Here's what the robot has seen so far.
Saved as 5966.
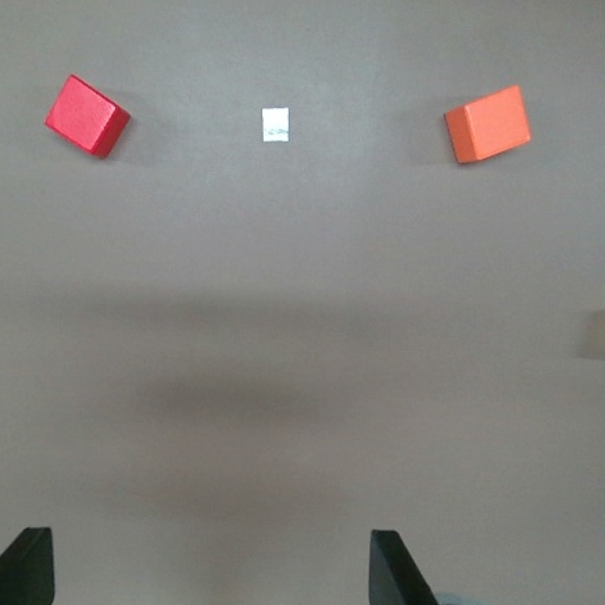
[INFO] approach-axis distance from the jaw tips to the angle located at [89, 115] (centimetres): 32
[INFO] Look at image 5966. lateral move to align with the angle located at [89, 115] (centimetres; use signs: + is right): -13
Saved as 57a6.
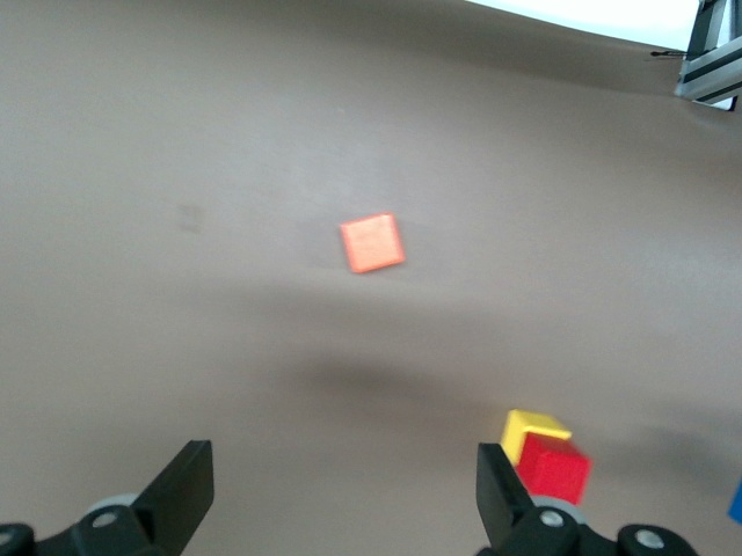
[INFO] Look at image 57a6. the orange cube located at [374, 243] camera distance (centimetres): 44
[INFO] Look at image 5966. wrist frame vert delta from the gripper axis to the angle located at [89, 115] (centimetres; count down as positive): -23
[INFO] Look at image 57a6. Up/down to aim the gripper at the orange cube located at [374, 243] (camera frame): up
